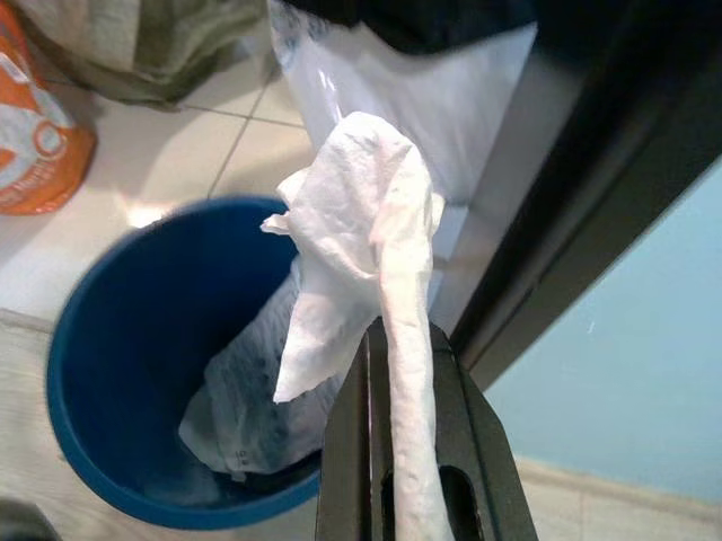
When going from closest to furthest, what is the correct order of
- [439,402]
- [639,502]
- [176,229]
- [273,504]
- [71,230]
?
[439,402] < [273,504] < [176,229] < [639,502] < [71,230]

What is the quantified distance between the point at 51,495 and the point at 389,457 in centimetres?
70.0

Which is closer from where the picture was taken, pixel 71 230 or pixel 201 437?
pixel 201 437

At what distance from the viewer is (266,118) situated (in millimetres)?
943

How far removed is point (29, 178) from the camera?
2.469ft

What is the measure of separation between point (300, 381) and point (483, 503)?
87 mm

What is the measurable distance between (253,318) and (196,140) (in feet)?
1.570

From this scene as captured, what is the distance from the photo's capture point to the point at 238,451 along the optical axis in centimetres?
58.0

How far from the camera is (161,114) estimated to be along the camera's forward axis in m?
0.948

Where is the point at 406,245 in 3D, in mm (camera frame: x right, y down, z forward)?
(8, -4, 81)

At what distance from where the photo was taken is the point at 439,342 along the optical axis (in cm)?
9.1

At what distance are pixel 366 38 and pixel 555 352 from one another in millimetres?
347

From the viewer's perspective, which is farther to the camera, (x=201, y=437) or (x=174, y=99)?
(x=174, y=99)

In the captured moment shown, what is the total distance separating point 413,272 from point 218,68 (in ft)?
3.506

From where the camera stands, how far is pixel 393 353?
0.070 m

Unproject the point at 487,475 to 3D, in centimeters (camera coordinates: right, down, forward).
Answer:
(1.9, 3.1, 6.7)

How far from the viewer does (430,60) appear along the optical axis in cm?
42.5

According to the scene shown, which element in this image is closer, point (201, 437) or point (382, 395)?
point (382, 395)

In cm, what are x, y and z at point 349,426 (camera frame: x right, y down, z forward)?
(-0.2, 2.6, 7.3)

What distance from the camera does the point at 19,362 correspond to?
676 millimetres

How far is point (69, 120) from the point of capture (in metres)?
0.800

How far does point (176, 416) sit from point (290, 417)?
0.158 metres

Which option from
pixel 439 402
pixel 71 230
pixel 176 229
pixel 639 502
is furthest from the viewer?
pixel 71 230
